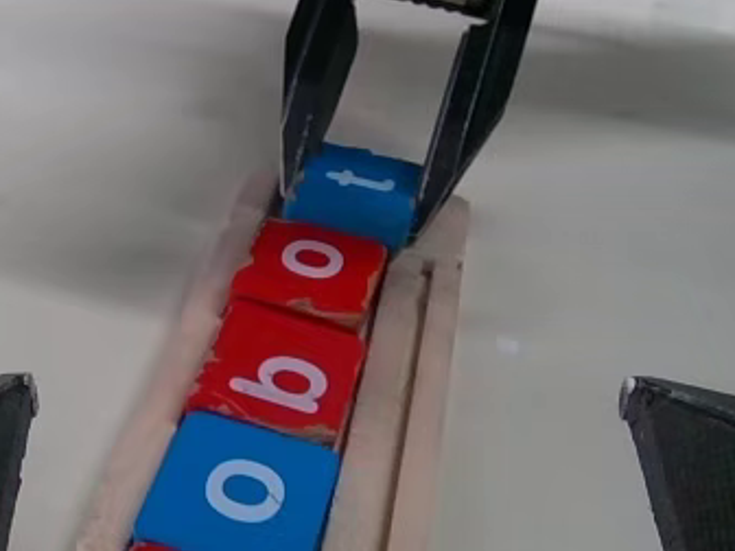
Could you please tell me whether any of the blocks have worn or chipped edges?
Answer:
Yes, some of the blocks have chipped paint along their edges.
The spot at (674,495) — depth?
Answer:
9.5 cm
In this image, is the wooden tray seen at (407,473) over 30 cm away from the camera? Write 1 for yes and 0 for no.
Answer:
0
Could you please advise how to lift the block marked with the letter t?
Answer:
Grip it gently by its two opposite sides and lift it straight up so that the neighbouring block isn't disturbed.
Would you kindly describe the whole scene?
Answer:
A row of red and blue blocks with white lowercase letters sits in a pale wooden holder on a light, smooth surface. At the top, two dark gripper fingers are positioned on either side of the blue block at the end of the row. Parts of two more dark fingers show at the lower left and lower right edges.
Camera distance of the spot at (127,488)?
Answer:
16.0 cm
